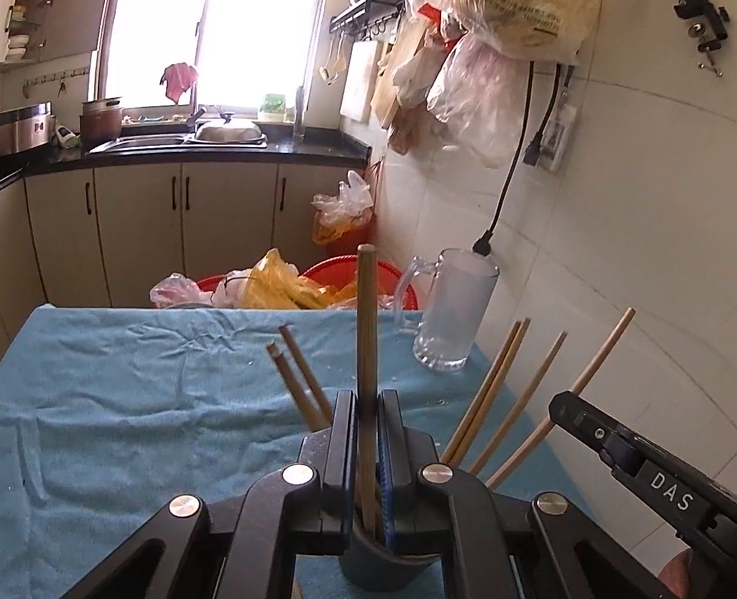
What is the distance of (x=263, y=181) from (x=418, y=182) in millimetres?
625

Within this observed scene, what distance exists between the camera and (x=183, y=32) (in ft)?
4.330

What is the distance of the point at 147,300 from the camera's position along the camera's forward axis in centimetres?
138.1

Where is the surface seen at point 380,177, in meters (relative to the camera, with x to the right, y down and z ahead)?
(0.041, -0.422, 1.234)

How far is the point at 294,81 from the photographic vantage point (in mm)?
1619

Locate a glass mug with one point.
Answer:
(451, 308)

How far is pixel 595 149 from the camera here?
0.438 m

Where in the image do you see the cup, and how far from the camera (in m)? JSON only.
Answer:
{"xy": [379, 569], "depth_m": 0.198}

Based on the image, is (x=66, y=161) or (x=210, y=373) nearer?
(x=210, y=373)

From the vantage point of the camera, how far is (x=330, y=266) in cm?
97.1

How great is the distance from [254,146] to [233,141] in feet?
0.306

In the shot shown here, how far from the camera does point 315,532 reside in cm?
6.6

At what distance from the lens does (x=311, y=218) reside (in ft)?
4.649

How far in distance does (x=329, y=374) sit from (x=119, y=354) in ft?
0.896

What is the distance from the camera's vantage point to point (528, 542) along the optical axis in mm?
62

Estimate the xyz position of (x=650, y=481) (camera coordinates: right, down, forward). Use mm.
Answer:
(98, 62, 87)

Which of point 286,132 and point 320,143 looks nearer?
point 320,143

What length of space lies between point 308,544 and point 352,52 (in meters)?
1.802

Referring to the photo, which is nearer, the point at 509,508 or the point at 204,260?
the point at 509,508
